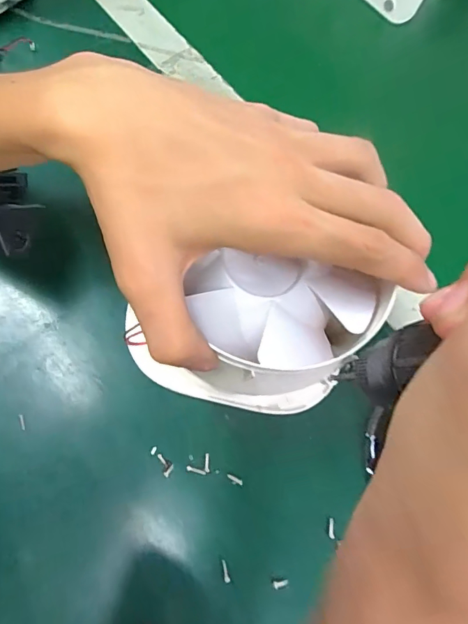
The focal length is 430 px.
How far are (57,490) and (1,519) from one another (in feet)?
0.109

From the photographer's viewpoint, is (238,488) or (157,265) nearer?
(157,265)

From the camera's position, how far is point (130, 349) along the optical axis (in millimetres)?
273

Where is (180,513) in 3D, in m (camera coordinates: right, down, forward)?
(-0.035, 0.110, 0.264)

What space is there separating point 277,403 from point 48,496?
14.4 centimetres

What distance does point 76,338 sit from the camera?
27.5 cm

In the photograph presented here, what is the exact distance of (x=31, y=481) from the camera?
251 mm

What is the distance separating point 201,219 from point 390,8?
1.198 ft

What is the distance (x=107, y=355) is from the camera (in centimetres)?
27.5

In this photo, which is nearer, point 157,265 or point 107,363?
point 157,265

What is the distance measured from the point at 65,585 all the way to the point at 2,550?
0.039 metres

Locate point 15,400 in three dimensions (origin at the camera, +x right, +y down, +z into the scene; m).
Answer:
(-0.137, 0.053, 0.257)

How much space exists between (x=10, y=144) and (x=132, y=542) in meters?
0.221

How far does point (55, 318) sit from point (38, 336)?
0.016m

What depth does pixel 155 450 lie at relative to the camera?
26.7 centimetres

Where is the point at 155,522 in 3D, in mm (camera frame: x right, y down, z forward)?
(-49, 115, 261)

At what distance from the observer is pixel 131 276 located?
0.541 feet

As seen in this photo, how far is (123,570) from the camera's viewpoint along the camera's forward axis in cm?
25.2

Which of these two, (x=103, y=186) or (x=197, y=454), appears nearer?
(x=103, y=186)

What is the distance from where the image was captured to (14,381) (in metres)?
0.259

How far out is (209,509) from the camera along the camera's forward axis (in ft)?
0.874
